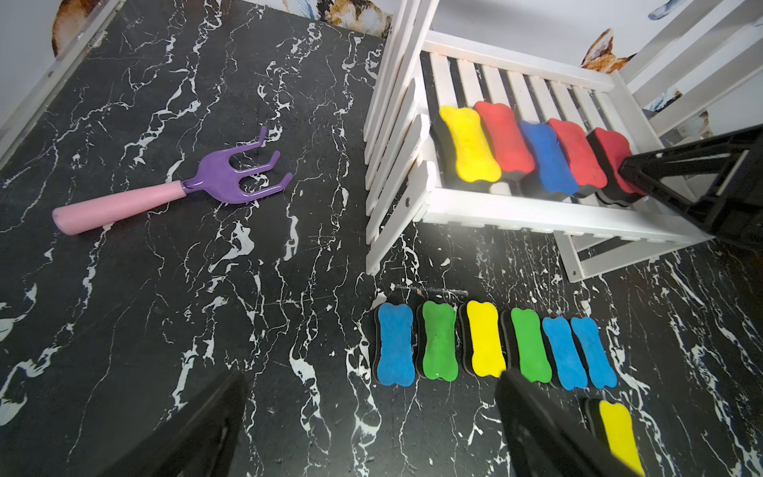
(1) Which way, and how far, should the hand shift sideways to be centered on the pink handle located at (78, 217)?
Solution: Best guess: 27.0 cm to the left.
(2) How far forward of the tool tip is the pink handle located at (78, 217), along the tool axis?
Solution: 16.1 cm forward.
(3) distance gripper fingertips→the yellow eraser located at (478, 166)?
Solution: The yellow eraser located at (478, 166) is 16.0 cm away.
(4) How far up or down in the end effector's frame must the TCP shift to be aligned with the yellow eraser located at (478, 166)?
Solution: In the gripper's frame, the vertical correction needed to align with the yellow eraser located at (478, 166) is 4.0 cm up.
